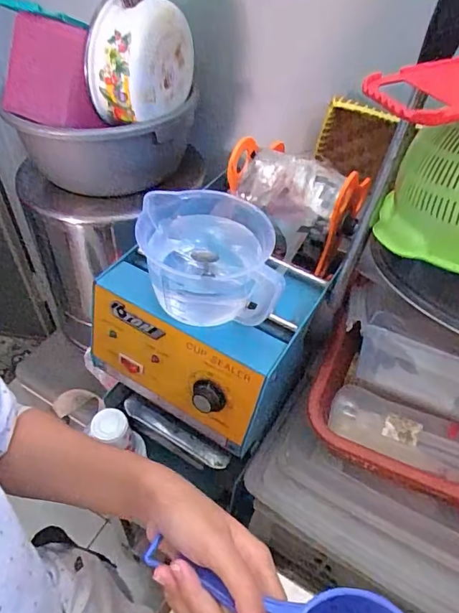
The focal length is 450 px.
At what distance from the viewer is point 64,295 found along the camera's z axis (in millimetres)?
873

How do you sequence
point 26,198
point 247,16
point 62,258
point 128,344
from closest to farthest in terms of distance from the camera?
point 128,344
point 247,16
point 26,198
point 62,258

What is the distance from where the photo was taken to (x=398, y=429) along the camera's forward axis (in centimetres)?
43.7

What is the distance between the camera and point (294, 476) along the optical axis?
497 millimetres

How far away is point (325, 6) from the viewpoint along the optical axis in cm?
48.6

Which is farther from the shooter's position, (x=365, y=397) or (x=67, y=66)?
(x=67, y=66)

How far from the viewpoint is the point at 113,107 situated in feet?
1.979

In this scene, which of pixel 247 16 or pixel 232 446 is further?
pixel 247 16

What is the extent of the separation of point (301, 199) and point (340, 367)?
0.653 ft

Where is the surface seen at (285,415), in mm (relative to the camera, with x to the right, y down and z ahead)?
(65, 127, 519)

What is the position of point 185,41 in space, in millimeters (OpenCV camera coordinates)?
(-59, -357, 604)

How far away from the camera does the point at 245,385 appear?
41.6 centimetres

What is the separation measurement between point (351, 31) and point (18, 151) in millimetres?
838

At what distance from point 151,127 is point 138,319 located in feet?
1.019

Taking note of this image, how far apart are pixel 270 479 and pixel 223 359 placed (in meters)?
0.173

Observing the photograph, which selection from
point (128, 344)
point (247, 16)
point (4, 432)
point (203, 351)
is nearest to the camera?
point (4, 432)

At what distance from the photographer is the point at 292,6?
1.586 feet

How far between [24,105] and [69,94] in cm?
8.4

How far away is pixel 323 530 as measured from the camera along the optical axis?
46.7cm

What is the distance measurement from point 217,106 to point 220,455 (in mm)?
697

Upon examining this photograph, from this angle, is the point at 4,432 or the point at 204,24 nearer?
the point at 4,432

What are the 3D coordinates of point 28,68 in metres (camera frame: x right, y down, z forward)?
(-0.281, -0.332, 0.627)

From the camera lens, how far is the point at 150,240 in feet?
1.359
